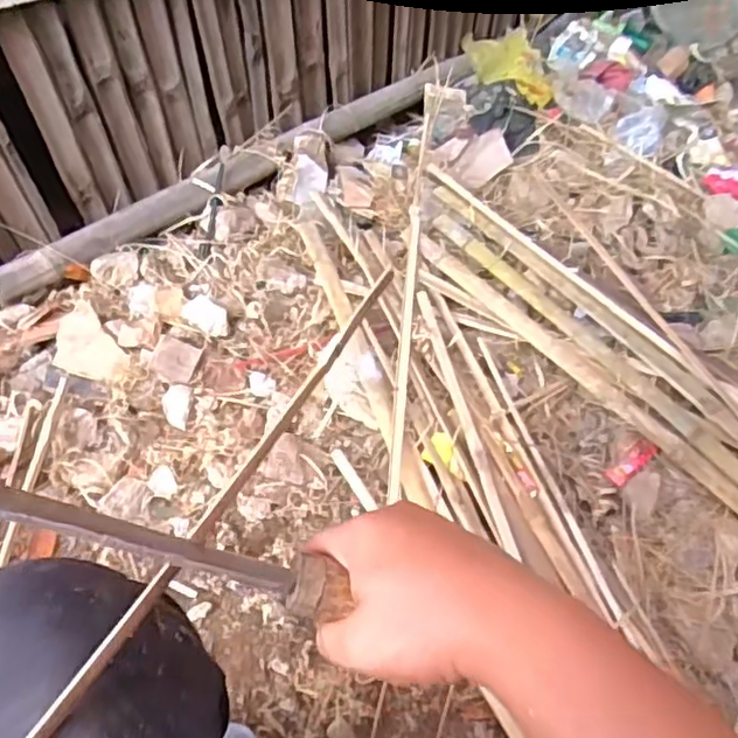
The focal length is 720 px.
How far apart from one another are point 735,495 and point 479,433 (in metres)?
0.299

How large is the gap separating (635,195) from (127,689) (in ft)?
3.291

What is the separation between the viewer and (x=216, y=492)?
834 mm

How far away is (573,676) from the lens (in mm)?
291

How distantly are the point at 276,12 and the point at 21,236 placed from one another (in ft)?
1.462

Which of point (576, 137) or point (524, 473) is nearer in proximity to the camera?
point (524, 473)

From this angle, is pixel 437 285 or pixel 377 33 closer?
pixel 437 285

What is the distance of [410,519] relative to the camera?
0.362 metres

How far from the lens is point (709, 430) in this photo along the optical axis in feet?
2.815

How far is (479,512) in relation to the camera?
0.800 m

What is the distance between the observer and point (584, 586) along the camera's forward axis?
0.742 m

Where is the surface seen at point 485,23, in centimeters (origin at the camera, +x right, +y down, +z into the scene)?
(20.8, -61.9, 128.8)

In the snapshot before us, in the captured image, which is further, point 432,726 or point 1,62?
point 1,62

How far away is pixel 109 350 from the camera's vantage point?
2.837 feet

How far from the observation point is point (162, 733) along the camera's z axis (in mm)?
371

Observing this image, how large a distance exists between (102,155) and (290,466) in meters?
0.465

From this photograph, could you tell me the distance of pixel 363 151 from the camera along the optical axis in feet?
3.862

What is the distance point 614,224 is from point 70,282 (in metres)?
0.768

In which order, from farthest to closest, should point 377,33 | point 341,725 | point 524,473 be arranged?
point 377,33 → point 524,473 → point 341,725

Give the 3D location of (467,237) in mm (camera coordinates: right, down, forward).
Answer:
(142, -189, 1033)

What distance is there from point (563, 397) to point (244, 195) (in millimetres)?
530

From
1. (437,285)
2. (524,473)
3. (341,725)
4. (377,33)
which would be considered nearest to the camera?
(341,725)

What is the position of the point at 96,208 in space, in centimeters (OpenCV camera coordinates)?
(-36.6, -21.5, 96.3)
